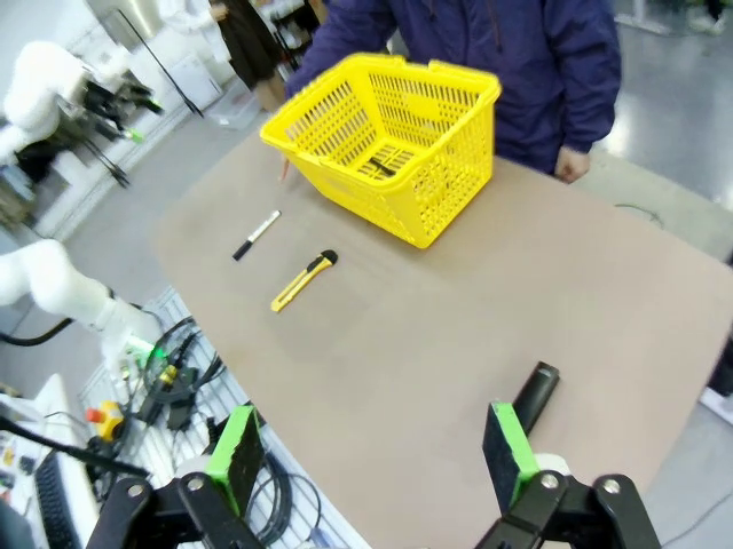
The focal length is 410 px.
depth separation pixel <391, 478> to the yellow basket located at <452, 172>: 9.2 cm
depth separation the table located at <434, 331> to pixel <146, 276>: 191.8 cm
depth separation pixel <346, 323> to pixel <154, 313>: 39.9 cm
